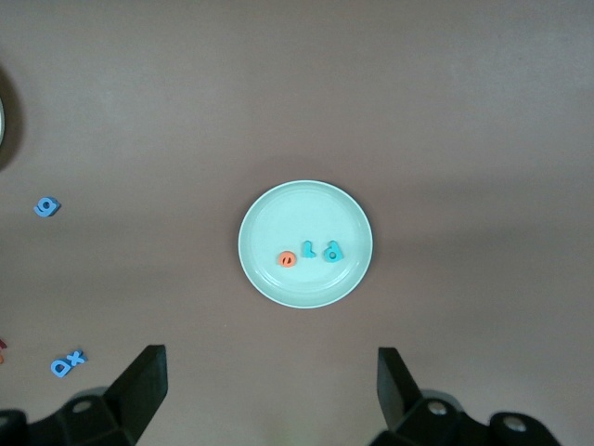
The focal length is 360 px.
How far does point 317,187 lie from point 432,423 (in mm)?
438

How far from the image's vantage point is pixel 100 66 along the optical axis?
0.495 meters

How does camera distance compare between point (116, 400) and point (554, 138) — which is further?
point (554, 138)

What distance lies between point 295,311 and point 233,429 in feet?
0.868

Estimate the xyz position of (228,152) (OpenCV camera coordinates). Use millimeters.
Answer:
(-103, -104, 522)

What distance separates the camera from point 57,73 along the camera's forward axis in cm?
49.7

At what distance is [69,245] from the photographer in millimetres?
562

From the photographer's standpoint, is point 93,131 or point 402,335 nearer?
point 93,131

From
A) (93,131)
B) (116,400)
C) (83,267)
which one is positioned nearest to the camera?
(116,400)

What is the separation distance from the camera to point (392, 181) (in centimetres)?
53.0

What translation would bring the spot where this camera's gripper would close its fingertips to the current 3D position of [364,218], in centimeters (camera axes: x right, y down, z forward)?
(10.5, -6.8, 35.9)

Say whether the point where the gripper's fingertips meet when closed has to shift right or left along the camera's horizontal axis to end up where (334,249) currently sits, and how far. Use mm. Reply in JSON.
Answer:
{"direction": "right", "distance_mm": 65}

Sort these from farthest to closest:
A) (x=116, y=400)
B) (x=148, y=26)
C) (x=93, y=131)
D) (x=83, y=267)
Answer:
(x=83, y=267)
(x=93, y=131)
(x=148, y=26)
(x=116, y=400)

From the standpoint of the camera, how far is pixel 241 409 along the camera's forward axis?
0.637 m

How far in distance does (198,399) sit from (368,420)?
30.7cm

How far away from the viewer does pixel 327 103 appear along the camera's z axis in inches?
19.82

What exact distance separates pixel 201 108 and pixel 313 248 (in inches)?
10.28

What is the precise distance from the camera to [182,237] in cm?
55.6

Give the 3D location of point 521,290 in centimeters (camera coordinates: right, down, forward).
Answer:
(35.6, 10.6, 57.1)

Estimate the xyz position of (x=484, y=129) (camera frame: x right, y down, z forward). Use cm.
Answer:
(26.4, -13.5, 51.0)

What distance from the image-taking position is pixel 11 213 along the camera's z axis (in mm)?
549

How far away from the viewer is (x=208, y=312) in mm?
589

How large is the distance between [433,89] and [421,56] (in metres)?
0.048

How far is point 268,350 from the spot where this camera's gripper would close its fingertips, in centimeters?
47.0

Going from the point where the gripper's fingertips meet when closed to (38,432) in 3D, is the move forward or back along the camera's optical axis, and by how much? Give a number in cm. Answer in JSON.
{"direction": "back", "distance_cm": 6.3}

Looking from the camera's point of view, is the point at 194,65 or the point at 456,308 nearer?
the point at 194,65

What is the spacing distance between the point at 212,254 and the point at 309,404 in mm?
320
